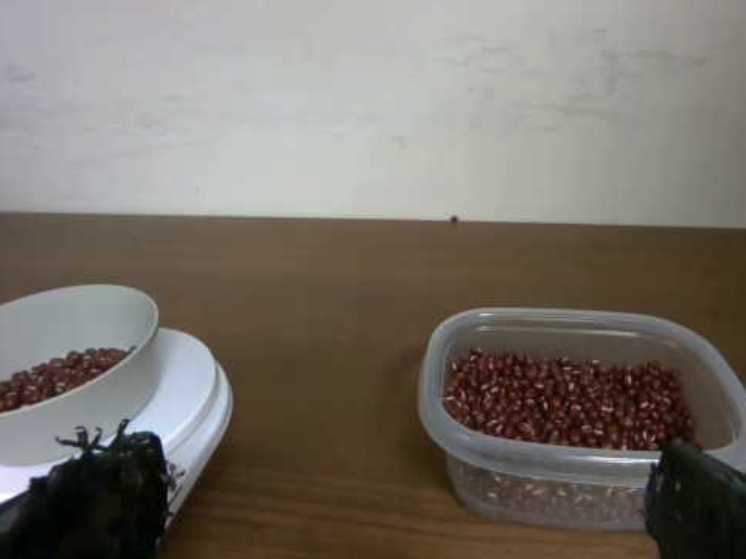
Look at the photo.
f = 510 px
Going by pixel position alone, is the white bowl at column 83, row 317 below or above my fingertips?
above

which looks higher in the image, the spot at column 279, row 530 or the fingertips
the fingertips

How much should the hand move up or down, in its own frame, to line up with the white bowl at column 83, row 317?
down by 8.8 cm

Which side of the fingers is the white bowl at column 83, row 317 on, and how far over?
left by 21.8 cm

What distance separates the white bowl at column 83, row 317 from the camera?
32.7 cm

